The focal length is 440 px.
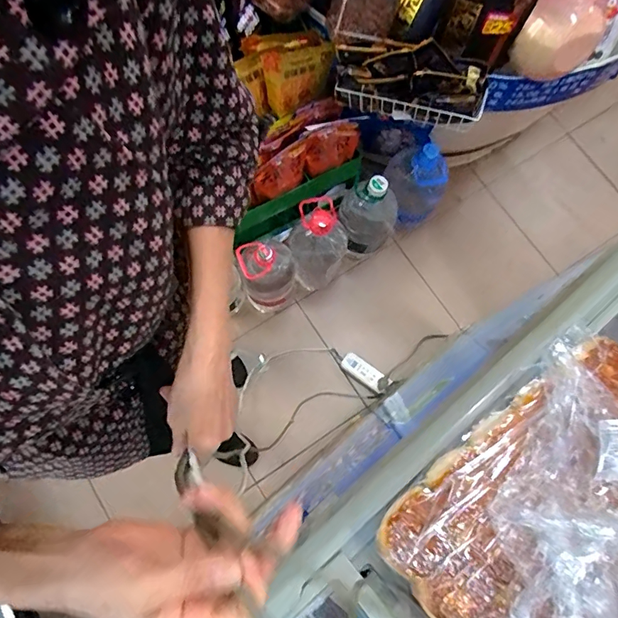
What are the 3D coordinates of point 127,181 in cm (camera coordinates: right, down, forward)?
(-9.9, -7.0, 24.3)

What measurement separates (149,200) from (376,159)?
1.396 m

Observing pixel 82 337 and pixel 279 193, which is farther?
pixel 279 193

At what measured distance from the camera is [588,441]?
1.478ft

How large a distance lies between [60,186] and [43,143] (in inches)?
0.88

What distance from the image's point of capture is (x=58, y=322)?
255 millimetres

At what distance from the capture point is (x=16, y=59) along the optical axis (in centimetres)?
16.5

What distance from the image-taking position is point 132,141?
23.4 centimetres

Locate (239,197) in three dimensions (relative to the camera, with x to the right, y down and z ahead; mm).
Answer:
(-67, -107, 426)

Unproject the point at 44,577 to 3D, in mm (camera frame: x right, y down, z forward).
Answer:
(-162, 164, 272)

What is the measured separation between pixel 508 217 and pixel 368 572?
1.437 metres

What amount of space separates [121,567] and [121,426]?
0.240 metres

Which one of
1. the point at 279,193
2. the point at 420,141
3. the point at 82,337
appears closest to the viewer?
the point at 82,337

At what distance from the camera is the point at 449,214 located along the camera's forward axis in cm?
158.4

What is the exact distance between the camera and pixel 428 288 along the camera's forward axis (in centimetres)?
150.0

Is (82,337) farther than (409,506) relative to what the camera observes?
No

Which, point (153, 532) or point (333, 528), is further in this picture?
point (333, 528)

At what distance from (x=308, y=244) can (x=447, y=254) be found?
1.741ft

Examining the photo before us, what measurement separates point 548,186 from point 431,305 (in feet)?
2.220

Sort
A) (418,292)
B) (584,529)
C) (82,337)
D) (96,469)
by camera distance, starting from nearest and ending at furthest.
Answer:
1. (82,337)
2. (584,529)
3. (96,469)
4. (418,292)

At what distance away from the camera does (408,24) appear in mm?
962

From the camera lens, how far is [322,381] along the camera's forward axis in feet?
4.427

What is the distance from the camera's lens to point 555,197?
5.411 ft
